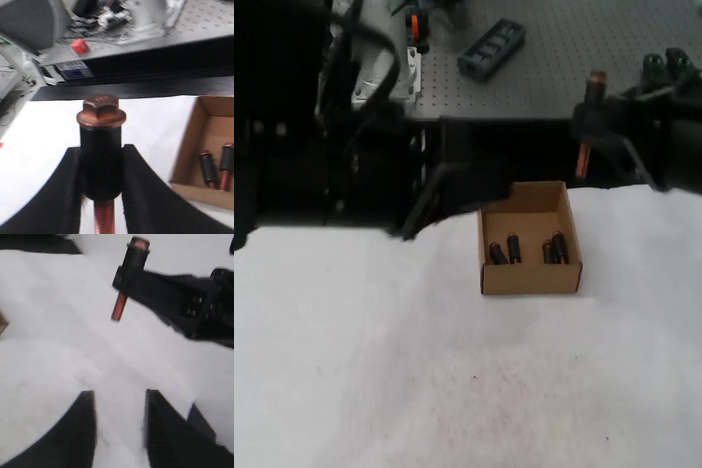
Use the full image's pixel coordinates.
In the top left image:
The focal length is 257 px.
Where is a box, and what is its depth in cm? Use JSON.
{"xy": [192, 134], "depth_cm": 39.6}
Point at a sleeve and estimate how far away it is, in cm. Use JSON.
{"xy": [101, 158], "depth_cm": 9.9}
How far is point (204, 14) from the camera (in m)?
0.590
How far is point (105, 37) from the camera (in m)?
0.757
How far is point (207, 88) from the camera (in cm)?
48.7
